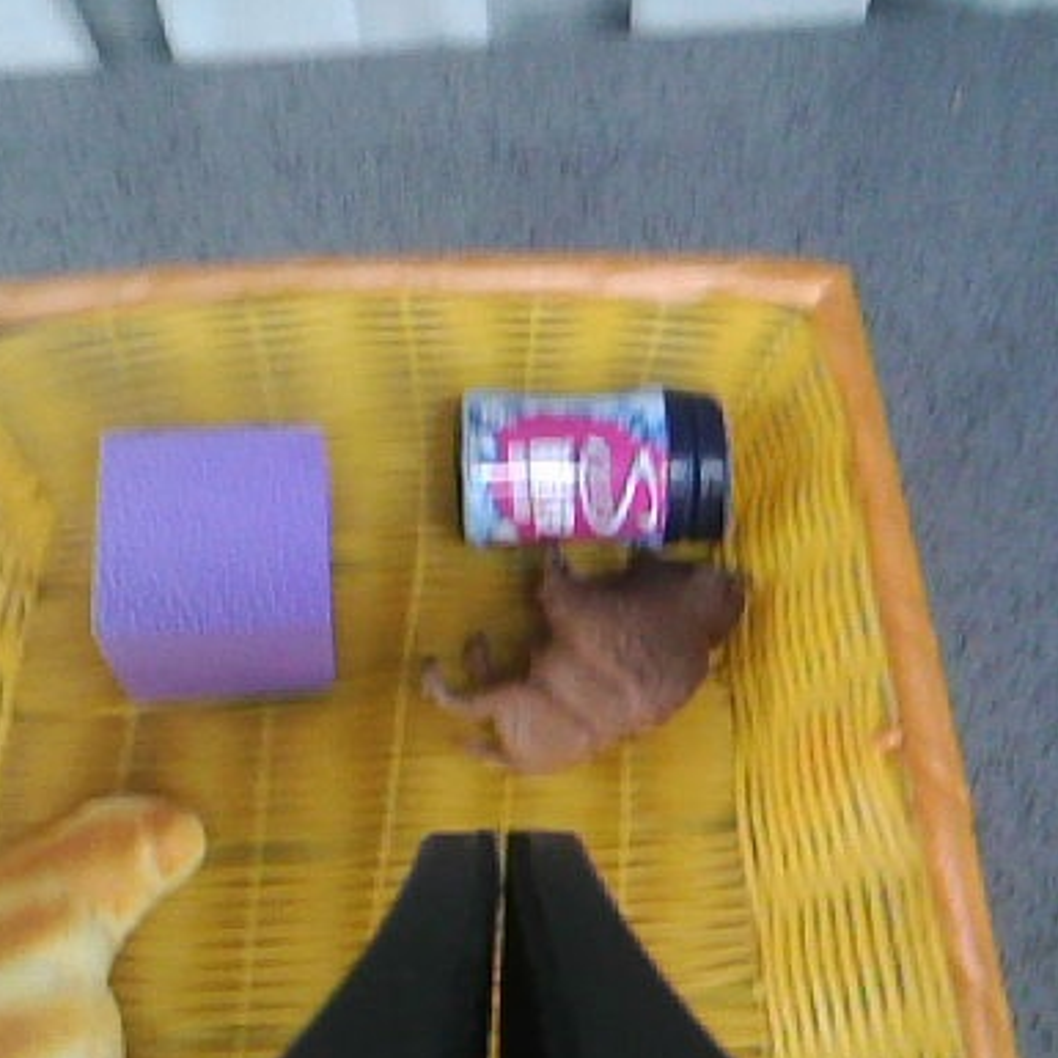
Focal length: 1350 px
### width of the purple block located at (212, 567) less than 10 centimetres? Answer yes or no.
Yes

### Does the yellow basket located at (779, 839) need to move down or up in the image so that it reaches the purple block located at (212, 567)?
Up

### To put the yellow basket located at (779, 839) where the purple block located at (212, 567) is, should it go right or left in the photo?
Left

